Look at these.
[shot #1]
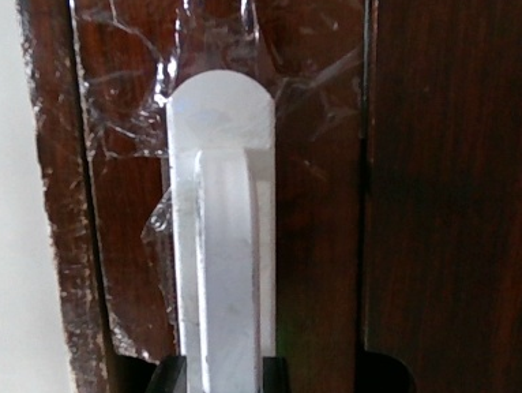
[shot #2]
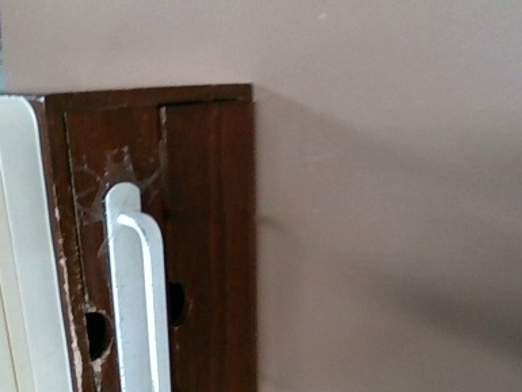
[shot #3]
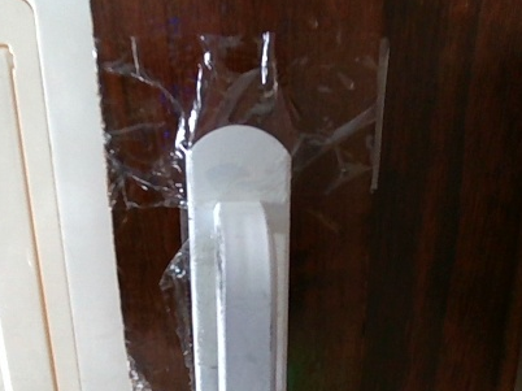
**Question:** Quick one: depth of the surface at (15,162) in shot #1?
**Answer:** 6.2 inches

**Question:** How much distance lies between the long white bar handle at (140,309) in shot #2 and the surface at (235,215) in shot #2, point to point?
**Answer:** 5.3 inches

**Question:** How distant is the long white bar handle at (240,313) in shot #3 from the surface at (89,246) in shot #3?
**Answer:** 5.3 inches

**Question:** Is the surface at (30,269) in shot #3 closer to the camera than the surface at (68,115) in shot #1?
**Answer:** No

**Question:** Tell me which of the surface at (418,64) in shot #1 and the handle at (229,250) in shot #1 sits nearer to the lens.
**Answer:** The handle at (229,250) in shot #1

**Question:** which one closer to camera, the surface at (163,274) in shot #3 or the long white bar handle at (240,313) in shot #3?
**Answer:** The long white bar handle at (240,313) in shot #3

